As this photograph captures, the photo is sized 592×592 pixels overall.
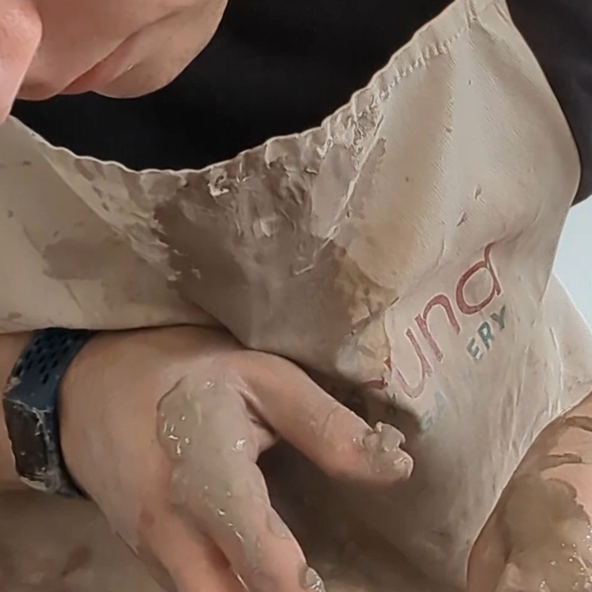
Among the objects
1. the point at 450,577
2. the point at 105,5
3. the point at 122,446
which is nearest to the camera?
the point at 105,5

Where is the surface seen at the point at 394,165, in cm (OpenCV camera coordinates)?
(6, -7, 84)

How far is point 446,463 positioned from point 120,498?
209 mm

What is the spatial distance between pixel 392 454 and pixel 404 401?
14 centimetres

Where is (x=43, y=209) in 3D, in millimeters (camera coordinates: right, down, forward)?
(-146, -50, 882)

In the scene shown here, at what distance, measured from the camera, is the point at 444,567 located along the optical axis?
941 mm

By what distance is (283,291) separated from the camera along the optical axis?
847 mm

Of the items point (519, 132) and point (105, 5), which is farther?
point (519, 132)

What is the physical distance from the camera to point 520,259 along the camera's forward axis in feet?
3.13

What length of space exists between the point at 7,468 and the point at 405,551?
25 centimetres

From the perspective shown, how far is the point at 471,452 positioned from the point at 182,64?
32cm

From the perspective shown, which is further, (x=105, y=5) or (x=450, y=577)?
(x=450, y=577)

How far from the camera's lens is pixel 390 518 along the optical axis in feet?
3.02

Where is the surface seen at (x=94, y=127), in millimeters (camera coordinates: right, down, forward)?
(-116, -97, 875)

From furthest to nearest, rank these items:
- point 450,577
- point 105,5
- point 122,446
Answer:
point 450,577
point 122,446
point 105,5

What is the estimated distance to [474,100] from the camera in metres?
0.86

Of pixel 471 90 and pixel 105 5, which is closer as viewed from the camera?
pixel 105 5

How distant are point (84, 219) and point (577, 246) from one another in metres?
1.01

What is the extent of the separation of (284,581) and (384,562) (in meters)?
0.28

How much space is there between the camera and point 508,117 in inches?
34.7

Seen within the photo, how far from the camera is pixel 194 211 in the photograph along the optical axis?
824mm

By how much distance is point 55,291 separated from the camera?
0.90 m

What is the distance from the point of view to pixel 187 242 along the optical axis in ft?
2.78
